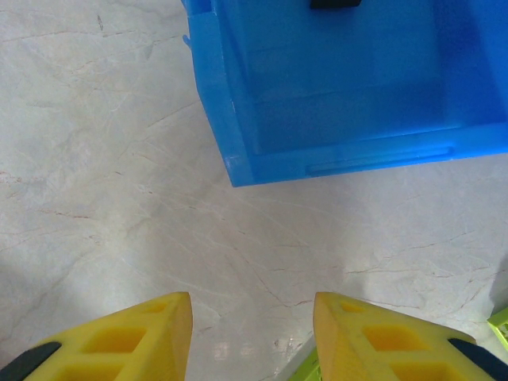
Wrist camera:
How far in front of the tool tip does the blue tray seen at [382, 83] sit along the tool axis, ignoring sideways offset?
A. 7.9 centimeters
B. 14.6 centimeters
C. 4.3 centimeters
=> B. 14.6 centimeters
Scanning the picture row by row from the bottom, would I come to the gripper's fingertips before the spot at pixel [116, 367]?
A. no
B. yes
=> A. no
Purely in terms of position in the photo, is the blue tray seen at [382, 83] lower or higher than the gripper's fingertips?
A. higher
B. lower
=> A. higher
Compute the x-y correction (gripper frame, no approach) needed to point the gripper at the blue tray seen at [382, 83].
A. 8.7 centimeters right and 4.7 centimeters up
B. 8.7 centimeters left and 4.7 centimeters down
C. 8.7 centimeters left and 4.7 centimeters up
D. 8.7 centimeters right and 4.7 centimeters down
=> A. 8.7 centimeters right and 4.7 centimeters up
